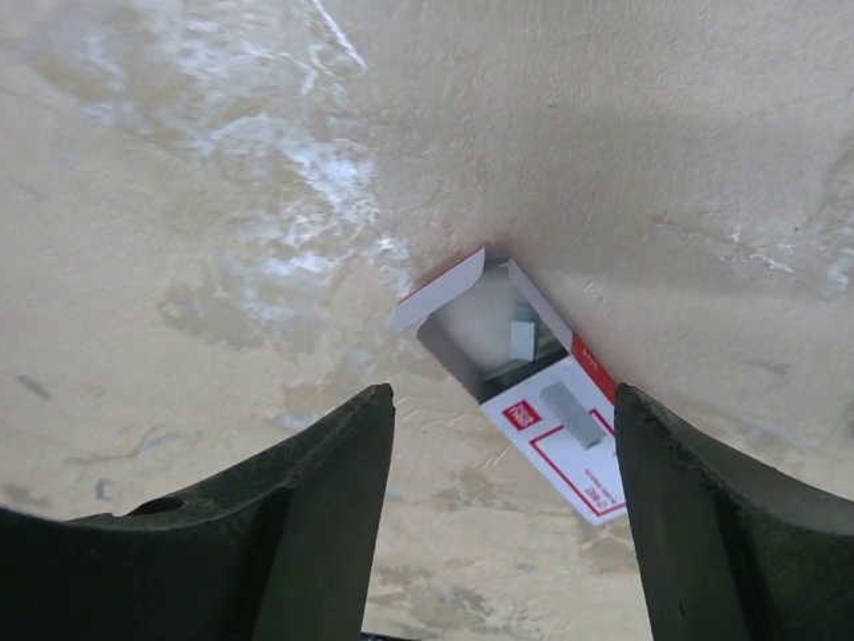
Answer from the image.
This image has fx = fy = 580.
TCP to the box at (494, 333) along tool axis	48 mm.
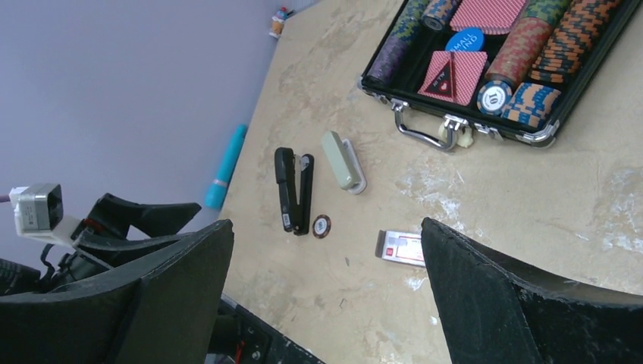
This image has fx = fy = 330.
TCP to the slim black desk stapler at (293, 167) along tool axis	339 mm.
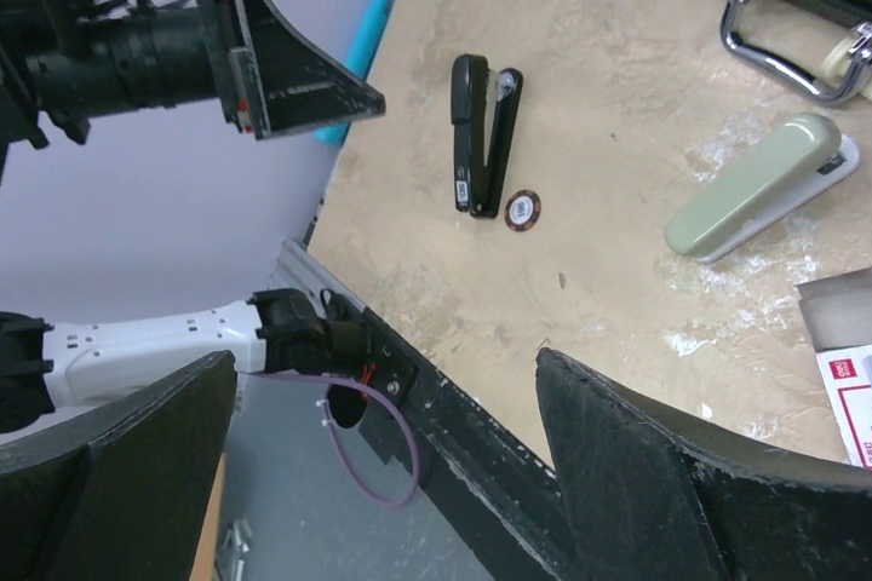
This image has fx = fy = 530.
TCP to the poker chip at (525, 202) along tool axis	318 mm.
